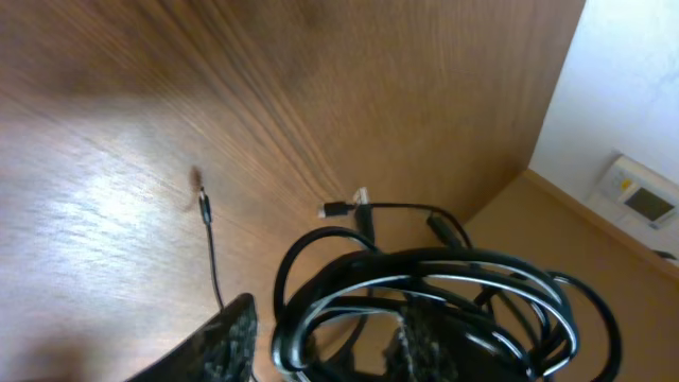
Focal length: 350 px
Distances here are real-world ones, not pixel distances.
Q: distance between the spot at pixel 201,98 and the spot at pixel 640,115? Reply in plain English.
The distance is about 59.8 centimeters.
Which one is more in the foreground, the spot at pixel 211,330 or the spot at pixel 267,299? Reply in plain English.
It looks like the spot at pixel 211,330 is nearer.
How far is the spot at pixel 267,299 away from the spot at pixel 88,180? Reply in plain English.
Roughly 29.6 centimeters in a straight line.
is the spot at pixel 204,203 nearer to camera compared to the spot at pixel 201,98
no
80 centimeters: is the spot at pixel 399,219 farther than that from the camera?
no
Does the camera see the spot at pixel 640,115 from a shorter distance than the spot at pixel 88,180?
no
